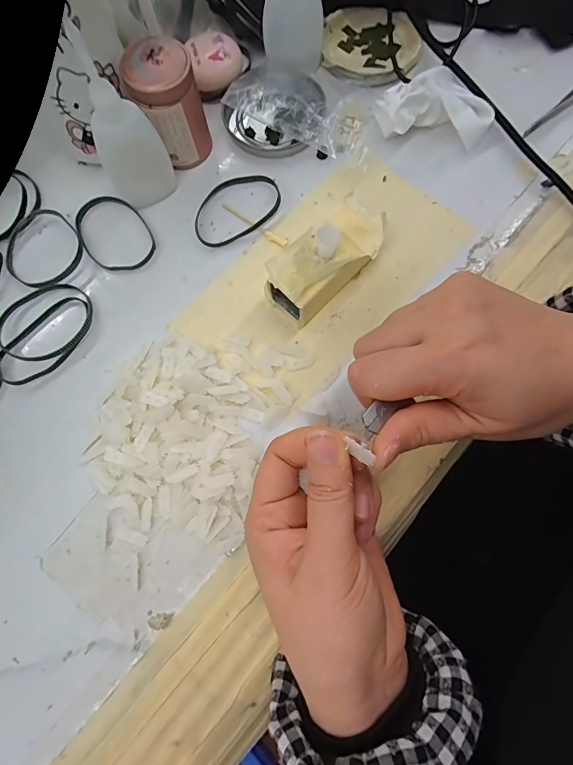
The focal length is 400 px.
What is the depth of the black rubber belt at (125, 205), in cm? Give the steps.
Edges: (76, 233), (153, 233)
Physical size: about 5.6 cm
Apparent size = 153 - 76 = 77 px
Depth = focal length * physical size / apparent size = 400 * 5.6 / 77 = 29.1 cm
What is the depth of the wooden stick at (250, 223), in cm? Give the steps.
Edges: (223, 207), (287, 244)
Physical size: about 5.4 cm
Apparent size = sqrt((287 - 223)^2 + (244 - 207)^2) = 74 px
Depth = focal length * physical size / apparent size = 400 * 5.4 / 74 = 29.2 cm
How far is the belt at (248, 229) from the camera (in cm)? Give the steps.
Edges: (194, 232), (278, 187)
Physical size: about 7.0 cm
Apparent size = sqrt((278 - 194)^2 + (232 - 187)^2) = 95 px
Depth = focal length * physical size / apparent size = 400 * 7.0 / 95 = 29.5 cm
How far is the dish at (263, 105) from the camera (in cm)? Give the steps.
Edges: (222, 109), (326, 109)
Physical size: about 7.9 cm
Apparent size = 326 - 222 = 104 px
Depth = focal length * physical size / apparent size = 400 * 7.9 / 104 = 30.4 cm
